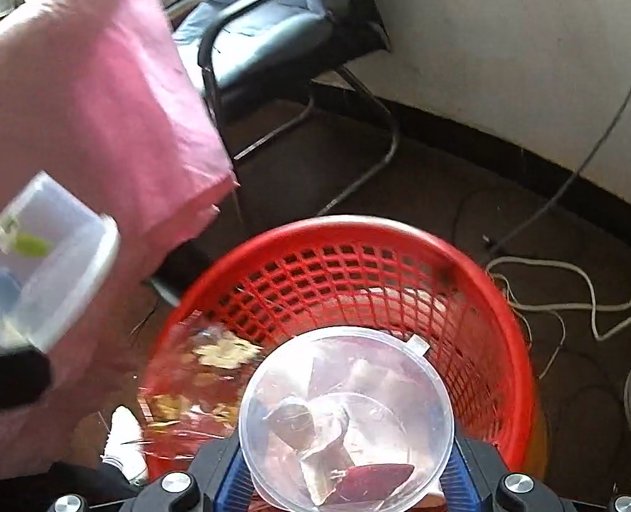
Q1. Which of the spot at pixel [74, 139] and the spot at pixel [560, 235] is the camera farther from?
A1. the spot at pixel [560, 235]

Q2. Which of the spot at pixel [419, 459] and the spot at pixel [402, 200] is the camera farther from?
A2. the spot at pixel [402, 200]

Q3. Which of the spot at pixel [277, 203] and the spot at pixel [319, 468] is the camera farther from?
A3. the spot at pixel [277, 203]

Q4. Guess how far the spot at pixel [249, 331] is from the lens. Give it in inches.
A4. 10.3 inches

